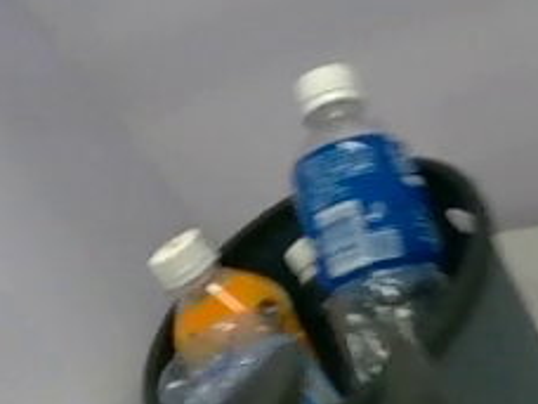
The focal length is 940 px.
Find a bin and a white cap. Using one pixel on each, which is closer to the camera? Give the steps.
Bin: at (496, 369), depth ≈ 42.1 cm
White cap: at (187, 256), depth ≈ 48.6 cm
Comparison: 42.1 < 48.6
Answer: bin
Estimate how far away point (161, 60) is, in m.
0.912
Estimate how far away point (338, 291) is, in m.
0.443
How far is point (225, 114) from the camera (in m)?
0.931
